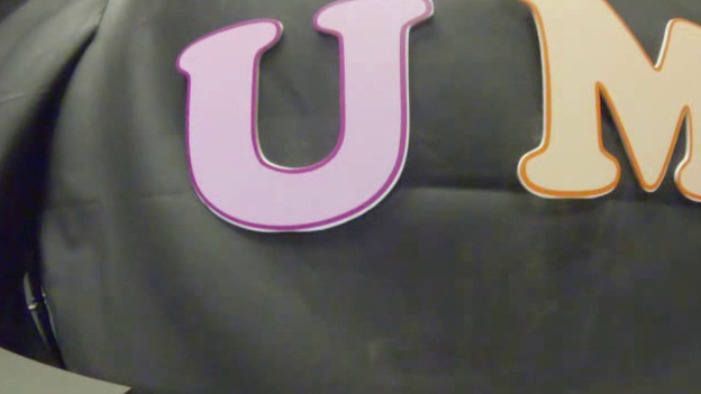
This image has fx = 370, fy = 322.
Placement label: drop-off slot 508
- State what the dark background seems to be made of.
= Black fabric or a similar flexible sheet
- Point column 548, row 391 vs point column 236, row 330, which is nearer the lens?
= point column 548, row 391
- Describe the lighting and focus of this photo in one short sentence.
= The photo is dimly lit and slightly soft, with a dull, uneven sheen across the background.
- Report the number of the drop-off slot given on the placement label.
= The drop-off slot is number 508.
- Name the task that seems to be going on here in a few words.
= Arranging cutout letters on a dark surface
